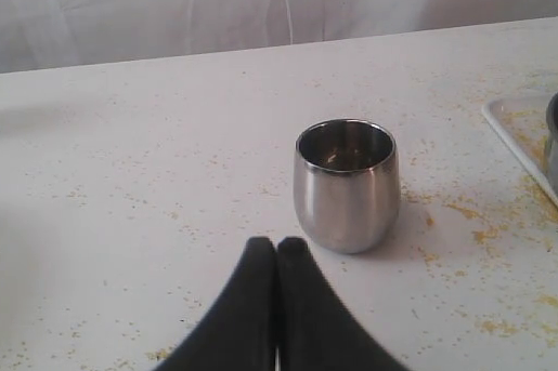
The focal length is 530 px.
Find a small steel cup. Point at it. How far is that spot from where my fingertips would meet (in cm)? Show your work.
Where the fingertips would meet: pixel (275, 276), depth ≈ 12.0 cm
Small steel cup: pixel (345, 185), depth ≈ 33.4 cm
Forward = object depth − fingertip depth = 33.4 − 12.0 = 21.4 cm
Right of the fingertips ≈ 4.6 cm
Down from the fingertips ≈ 0.0 cm
Distance = √(forward² + right² + down²) = √(21.4² + 4.6² + 0.0²) = 21.9 cm
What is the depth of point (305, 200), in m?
0.357
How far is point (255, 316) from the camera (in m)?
0.083
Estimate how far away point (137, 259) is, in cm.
38.0
